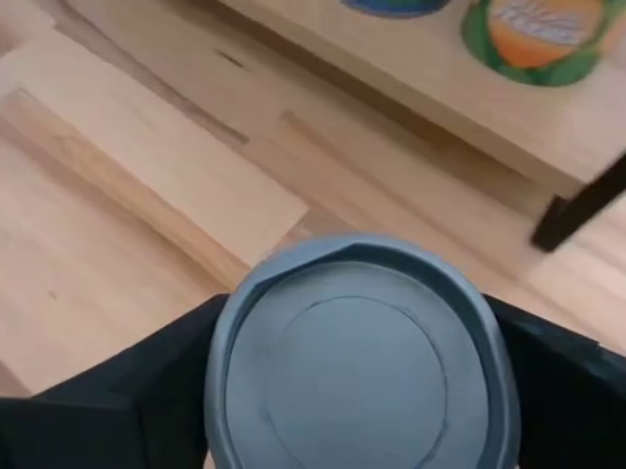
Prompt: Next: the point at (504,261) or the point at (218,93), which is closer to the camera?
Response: The point at (504,261)

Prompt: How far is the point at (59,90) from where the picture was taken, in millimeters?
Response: 236 mm

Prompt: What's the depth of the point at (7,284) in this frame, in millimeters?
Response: 183 mm

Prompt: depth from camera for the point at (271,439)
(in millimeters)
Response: 78 mm

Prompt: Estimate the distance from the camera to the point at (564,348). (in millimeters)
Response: 73 mm

